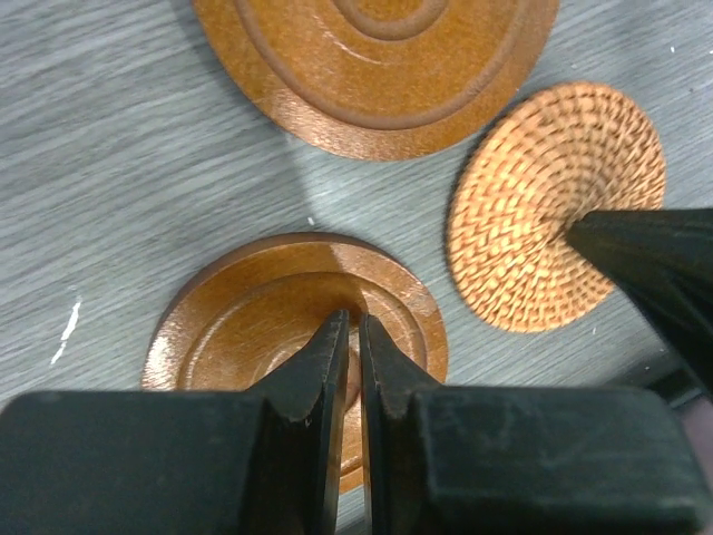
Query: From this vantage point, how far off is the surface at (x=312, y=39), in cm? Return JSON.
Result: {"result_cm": 11.8}
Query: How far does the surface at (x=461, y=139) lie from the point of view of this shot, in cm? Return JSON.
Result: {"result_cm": 13.8}
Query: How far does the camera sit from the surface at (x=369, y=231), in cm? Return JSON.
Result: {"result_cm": 15.2}
